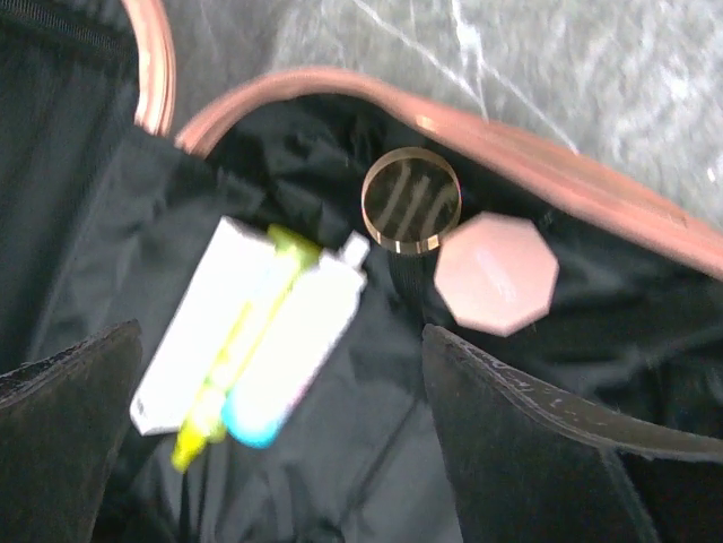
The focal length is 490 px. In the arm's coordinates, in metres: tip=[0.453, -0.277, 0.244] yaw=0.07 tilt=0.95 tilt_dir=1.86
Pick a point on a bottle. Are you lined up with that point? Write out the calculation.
Bottle: pixel (319, 310)
Where the gripper would land if lowered straight down: (374, 308)
Error right in the picture: about -0.031 m
Error up in the picture: about -0.001 m
Picture right, in the arm's axes = (cos(yaw), sin(yaw)) = (cos(0.07), sin(0.07)) = (0.998, 0.070)
Picture up, in the arm's axes = (-sin(yaw), cos(yaw)) = (-0.070, 0.998)
Move = error right * picture right + error up * picture up = -0.031 * (0.998, 0.070) + (-0.001) * (-0.070, 0.998) = (-0.031, -0.003) m
Target = tip + move = (0.453, -0.277) + (-0.031, -0.003) = (0.422, -0.280) m
Length of the move = sqrt((-0.031)^2 + (-0.003)^2) = 0.031 m
Lined up (within 0.02 m)? 0.031 >= 0.02, so no
